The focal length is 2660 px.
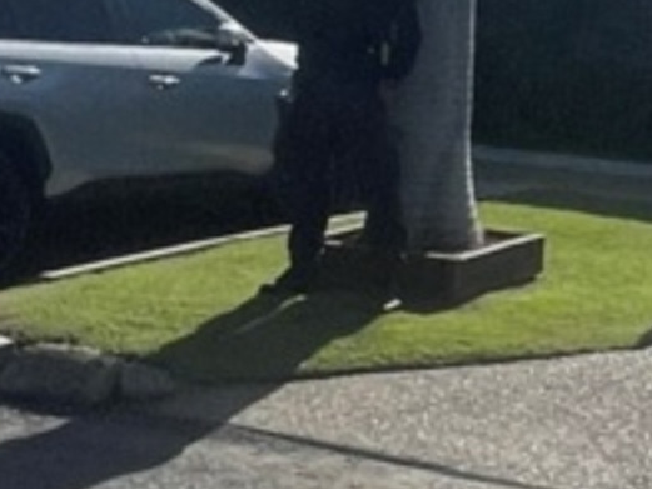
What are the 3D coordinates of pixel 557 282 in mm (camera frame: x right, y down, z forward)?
(1048, 170, 12004)

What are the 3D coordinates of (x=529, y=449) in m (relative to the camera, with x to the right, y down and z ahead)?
(0.68, 0.68, 8.83)

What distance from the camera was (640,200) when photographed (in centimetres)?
1575

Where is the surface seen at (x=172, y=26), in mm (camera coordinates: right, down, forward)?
(-759, -1076, 13230)

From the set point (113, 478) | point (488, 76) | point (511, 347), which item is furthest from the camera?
point (488, 76)

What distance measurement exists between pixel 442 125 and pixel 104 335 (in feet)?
7.04

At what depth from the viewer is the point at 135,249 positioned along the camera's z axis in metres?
13.4

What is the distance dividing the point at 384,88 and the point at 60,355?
2.33 m

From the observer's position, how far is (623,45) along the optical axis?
1996 cm

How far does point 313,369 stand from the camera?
983cm

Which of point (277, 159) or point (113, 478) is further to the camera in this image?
point (277, 159)

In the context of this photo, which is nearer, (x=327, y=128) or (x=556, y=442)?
(x=556, y=442)

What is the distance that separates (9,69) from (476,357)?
9.89 feet

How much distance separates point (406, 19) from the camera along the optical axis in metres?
10.9

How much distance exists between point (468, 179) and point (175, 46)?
206 cm

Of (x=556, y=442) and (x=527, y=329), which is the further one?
(x=527, y=329)

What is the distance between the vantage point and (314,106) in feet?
36.0

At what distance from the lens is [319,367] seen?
9.86 m

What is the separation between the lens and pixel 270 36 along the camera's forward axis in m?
20.1

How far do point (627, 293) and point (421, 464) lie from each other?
3.36m

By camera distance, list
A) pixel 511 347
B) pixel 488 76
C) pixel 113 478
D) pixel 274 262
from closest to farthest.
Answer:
pixel 113 478 → pixel 511 347 → pixel 274 262 → pixel 488 76

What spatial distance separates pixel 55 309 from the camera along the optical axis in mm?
10675

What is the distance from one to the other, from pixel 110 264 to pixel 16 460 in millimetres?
3652
